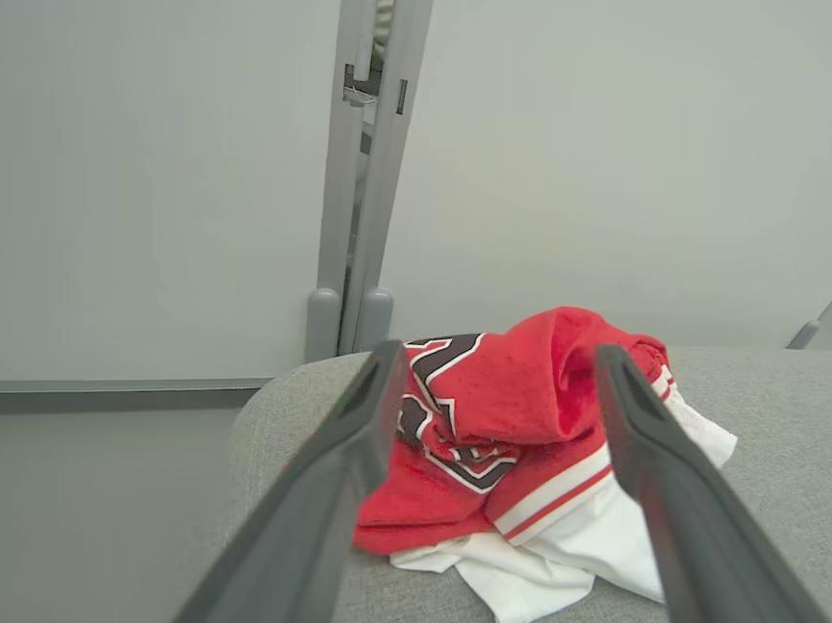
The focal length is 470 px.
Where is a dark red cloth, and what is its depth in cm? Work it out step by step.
Location: (502, 461)
Opposite edges: (501, 334), (518, 543)
Apparent size = √((518 − 501)² + (543 − 334)²) = 210 px
Real size ≈ 10.8 cm
Distance = focal length × real size ÷ apparent size = 470 × 10.8 ÷ 210 = 24.2 cm
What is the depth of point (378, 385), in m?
0.095
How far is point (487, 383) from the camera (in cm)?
23.2
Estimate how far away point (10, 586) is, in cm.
44.8
